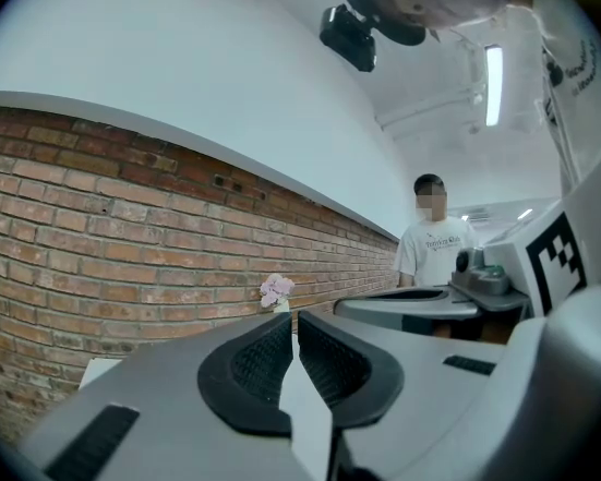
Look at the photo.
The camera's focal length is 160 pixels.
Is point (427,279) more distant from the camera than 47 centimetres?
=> yes
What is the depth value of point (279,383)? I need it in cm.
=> 8.7 centimetres
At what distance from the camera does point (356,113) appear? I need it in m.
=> 1.144 metres
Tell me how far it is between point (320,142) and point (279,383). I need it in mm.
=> 870 millimetres
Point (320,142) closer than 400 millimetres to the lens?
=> no
